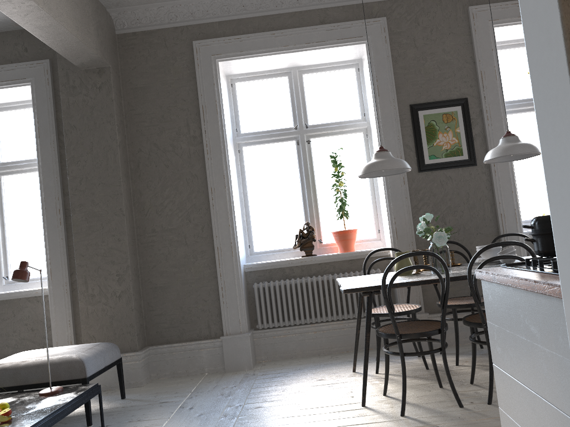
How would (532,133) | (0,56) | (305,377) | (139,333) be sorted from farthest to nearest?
(532,133), (0,56), (139,333), (305,377)

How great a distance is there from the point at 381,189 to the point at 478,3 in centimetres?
189

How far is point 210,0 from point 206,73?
639 mm

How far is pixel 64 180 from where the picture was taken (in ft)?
14.6

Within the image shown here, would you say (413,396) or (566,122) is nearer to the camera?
(566,122)

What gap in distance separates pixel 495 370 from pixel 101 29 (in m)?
4.03

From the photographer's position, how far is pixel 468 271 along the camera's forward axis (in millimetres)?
2840

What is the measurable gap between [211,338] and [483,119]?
310cm

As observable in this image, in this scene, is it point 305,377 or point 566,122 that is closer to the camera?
point 566,122

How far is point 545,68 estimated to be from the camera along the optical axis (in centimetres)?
111

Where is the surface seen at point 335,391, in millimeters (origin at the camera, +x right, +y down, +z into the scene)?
(200, 1223, 3392)

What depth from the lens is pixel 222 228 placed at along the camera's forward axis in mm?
4376

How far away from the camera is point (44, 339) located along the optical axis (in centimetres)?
461

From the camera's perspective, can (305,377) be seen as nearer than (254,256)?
Yes

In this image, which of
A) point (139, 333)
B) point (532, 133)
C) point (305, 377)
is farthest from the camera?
point (532, 133)

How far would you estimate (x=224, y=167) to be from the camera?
4413mm

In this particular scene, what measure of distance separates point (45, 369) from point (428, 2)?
4269mm

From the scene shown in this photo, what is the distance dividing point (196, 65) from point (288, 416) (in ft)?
10.1

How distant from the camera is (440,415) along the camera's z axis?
2.74m

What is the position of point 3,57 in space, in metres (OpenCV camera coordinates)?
(-2.80, -1.44, 4.55)

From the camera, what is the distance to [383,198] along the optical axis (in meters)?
4.47

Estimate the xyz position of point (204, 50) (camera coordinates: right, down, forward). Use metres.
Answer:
(-0.93, -1.48, 4.47)

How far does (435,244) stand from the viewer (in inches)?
128
